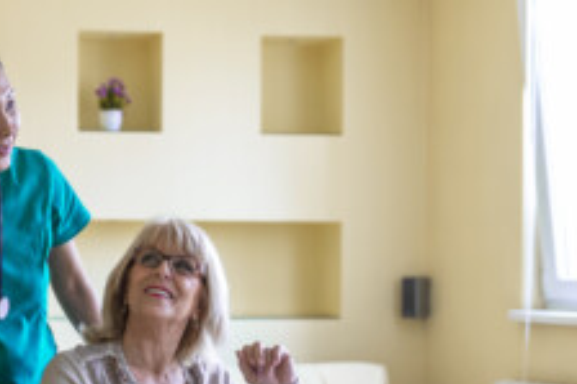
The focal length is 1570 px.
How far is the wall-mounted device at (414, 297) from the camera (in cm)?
594.9
